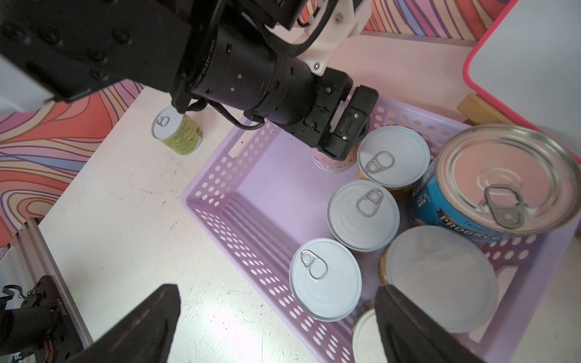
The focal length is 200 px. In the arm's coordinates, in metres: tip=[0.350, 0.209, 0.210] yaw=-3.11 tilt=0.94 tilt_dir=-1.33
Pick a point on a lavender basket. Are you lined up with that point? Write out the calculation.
Lavender basket: pixel (257, 195)
Spot straight below the gripper: (317, 290)
Error right in the image ~ -0.101 m
Error up in the image ~ 0.133 m
Image right, in the arm's axes = (cos(yaw), sin(yaw)) = (cos(-3.11), sin(-3.11)) = (-1.000, -0.032)
Image up, in the arm's axes = (-sin(yaw), cos(yaw)) = (0.032, -1.000)
Move = error right * image right + error up * image up = -0.101 * (-1.000, -0.032) + 0.133 * (0.032, -1.000) = (0.105, -0.130) m
New position = tip + move = (0.350, 0.209) + (0.105, -0.130) = (0.455, 0.079) m
Distance to move = sqrt(0.105**2 + (-0.130)**2) = 0.167 m
Lined up (within 0.02 m)? 0.167 >= 0.02, so no
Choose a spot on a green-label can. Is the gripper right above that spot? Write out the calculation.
Green-label can: pixel (176, 130)
Spot straight below the gripper: (317, 290)
Error right in the image ~ -0.249 m
Error up in the image ~ 0.250 m
Image right, in the arm's axes = (cos(yaw), sin(yaw)) = (cos(-3.11), sin(-3.11)) = (-1.000, -0.032)
Image up, in the arm's axes = (-sin(yaw), cos(yaw)) = (0.032, -1.000)
Move = error right * image right + error up * image up = -0.249 * (-1.000, -0.032) + 0.250 * (0.032, -1.000) = (0.257, -0.242) m
New position = tip + move = (0.350, 0.209) + (0.257, -0.242) = (0.607, -0.033) m
Distance to move = sqrt(0.257**2 + (-0.242)**2) = 0.353 m
Lined up (within 0.02 m)? 0.353 >= 0.02, so no
